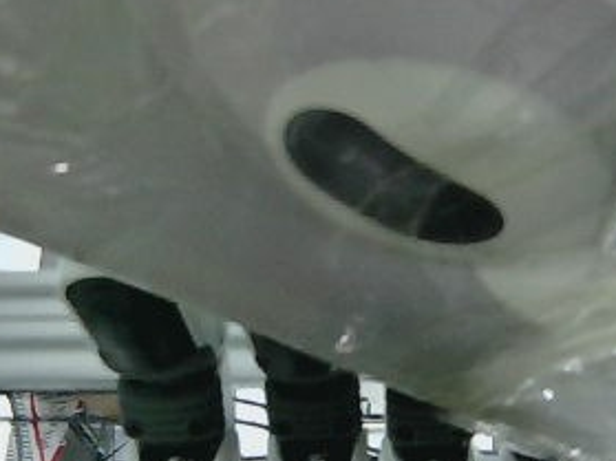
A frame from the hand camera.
Prompt: Where along the depth axis is the spot at (433,270), counting from the camera?
Response: 13.0 cm.

Prompt: Tell me how far it is between the spot at (453,109) and the spot at (319,168).
Response: Around 1.9 cm, point to point.

Prompt: The spot at (109,45) nearer to the lens than the spot at (38,285)? Answer yes or no.
Response: Yes

Prompt: Is the spot at (301,413) further back in the scene than the spot at (69,7)? Answer yes or no.
Response: Yes

